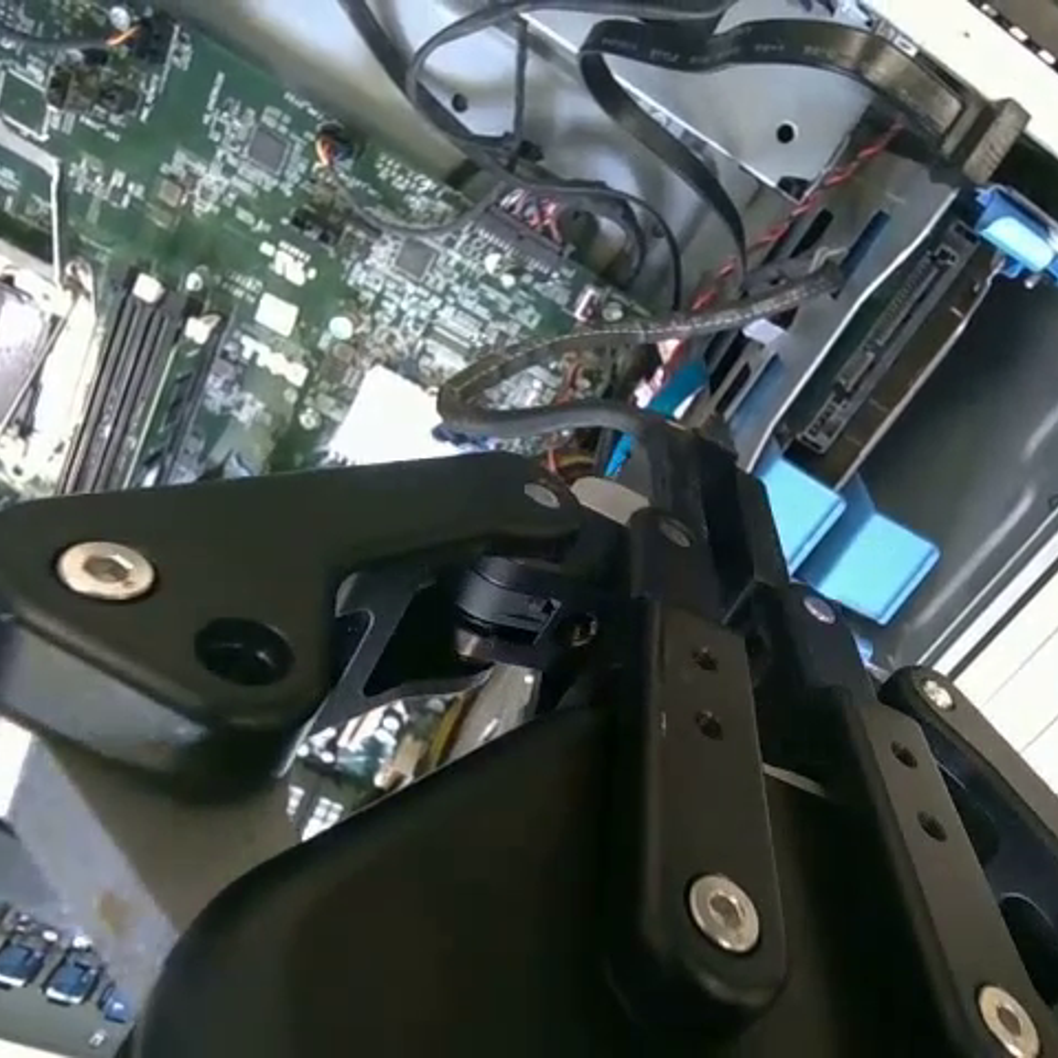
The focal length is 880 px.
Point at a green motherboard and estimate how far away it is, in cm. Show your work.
Location: (265, 318)
Opposite edges: (23, 252), (554, 244)
Apparent span = √((554 - 23)² + (252 - 244)²) = 531 px
Actual span ≈ 19.4 cm
Distance = focal length × actual span / apparent span = 880 × 19.4 / 531 = 32.2 cm
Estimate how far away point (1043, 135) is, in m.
0.165
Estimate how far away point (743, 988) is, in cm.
6.1
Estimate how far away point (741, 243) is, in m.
0.242
